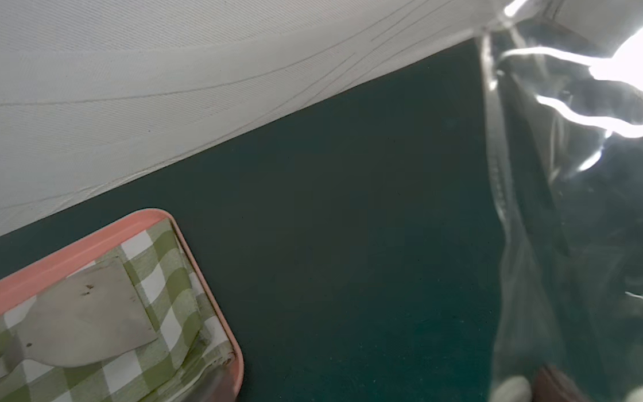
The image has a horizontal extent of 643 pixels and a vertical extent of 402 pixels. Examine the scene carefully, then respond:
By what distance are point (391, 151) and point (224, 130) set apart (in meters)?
0.205

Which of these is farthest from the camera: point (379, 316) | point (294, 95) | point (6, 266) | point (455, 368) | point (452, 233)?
point (294, 95)

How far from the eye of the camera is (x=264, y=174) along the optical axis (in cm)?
45.9

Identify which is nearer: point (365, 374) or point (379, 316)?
point (365, 374)

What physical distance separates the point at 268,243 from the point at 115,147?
7.59 inches

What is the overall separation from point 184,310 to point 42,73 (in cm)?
23.3

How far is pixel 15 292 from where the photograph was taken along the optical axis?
1.274ft

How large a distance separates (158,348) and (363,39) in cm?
40.0

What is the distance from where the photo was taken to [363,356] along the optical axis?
323mm

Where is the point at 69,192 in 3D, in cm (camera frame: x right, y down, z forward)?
(-25.7, -1.1, 45.1)

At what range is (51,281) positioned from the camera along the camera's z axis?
39.1cm

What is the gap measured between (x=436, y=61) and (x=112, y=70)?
0.412m

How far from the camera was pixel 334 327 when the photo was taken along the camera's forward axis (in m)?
0.342

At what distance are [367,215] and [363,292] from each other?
0.081 metres

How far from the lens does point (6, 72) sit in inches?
14.29

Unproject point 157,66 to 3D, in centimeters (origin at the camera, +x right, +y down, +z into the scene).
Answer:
(-16.0, -12.8, 41.4)

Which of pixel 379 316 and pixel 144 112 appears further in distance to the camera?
pixel 144 112

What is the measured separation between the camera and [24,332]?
1.160 feet

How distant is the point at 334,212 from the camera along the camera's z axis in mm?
414

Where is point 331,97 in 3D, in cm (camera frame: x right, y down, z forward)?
(1.8, -13.7, 53.6)

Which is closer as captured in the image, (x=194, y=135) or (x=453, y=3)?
(x=194, y=135)

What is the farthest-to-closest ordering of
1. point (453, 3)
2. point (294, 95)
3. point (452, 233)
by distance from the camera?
point (453, 3) > point (294, 95) > point (452, 233)

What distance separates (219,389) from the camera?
9.3cm
